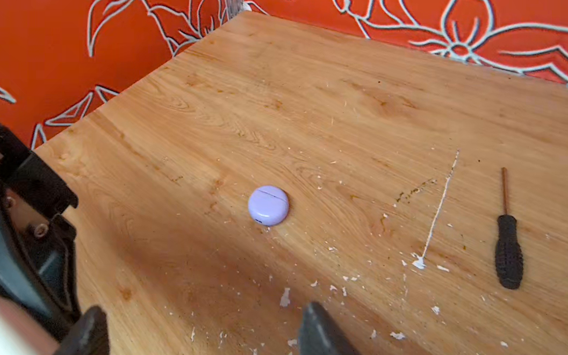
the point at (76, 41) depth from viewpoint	60 centimeters
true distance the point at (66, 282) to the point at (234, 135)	43 centimeters
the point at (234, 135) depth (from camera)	57 centimeters
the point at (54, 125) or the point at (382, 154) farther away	The point at (54, 125)
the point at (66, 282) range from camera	15 centimeters
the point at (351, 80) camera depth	64 centimeters
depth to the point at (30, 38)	53 centimeters
